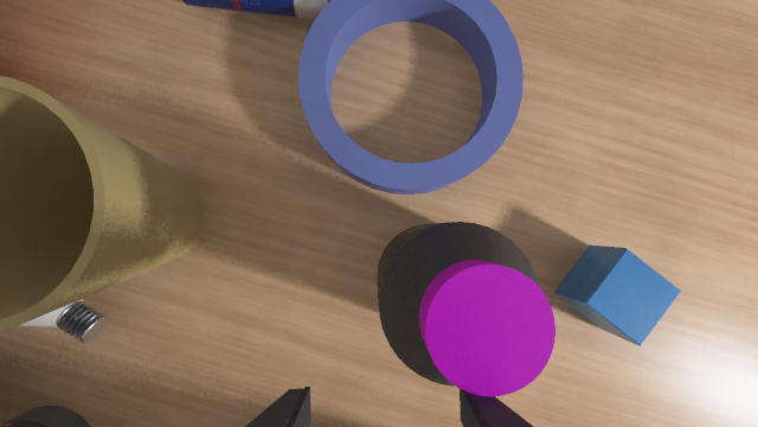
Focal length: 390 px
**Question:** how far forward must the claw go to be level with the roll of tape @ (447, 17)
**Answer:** About 75 millimetres along the axis.

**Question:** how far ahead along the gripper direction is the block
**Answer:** 58 millimetres.

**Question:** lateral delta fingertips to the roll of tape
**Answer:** Just about 30 millimetres to the right.

